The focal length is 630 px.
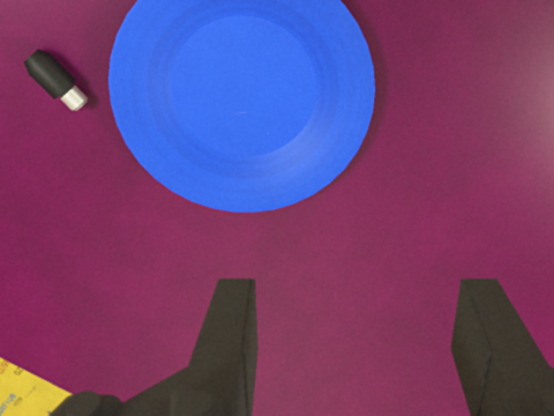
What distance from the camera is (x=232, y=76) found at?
41.5 cm

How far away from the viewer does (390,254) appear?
0.486m

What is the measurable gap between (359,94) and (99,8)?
172mm

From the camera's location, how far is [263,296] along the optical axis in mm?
504

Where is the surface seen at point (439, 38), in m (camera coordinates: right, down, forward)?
(0.106, -0.111, 0.407)

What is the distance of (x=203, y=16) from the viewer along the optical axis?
0.395 meters

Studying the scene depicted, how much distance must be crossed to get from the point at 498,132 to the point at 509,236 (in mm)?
89

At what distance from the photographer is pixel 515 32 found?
40.6 centimetres

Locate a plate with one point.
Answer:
(241,97)

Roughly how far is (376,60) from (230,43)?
0.097 meters

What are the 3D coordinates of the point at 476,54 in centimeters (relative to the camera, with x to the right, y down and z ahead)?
(13.2, -10.1, 41.2)

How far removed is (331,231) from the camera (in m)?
0.476

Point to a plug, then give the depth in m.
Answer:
(54,79), 0.401 m

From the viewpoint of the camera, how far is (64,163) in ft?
1.471

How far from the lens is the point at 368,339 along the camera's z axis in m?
0.526

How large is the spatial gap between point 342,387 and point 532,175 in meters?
0.244
